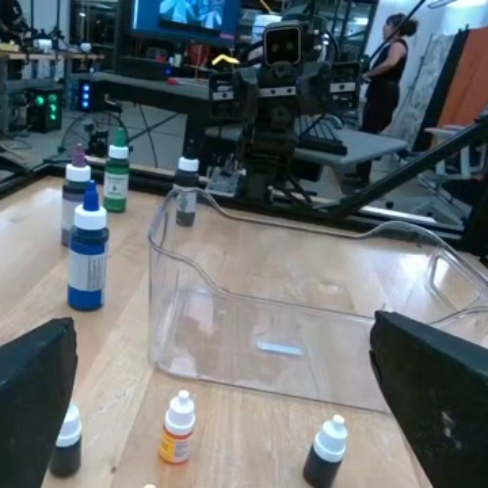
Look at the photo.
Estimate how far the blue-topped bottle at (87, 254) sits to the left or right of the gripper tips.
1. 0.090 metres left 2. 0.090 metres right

1

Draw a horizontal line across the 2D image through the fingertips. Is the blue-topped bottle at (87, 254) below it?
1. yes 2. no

2

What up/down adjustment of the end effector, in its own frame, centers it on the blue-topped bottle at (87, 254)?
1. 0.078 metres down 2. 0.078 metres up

1

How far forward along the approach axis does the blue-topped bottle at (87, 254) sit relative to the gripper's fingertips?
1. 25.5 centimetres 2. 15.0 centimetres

1

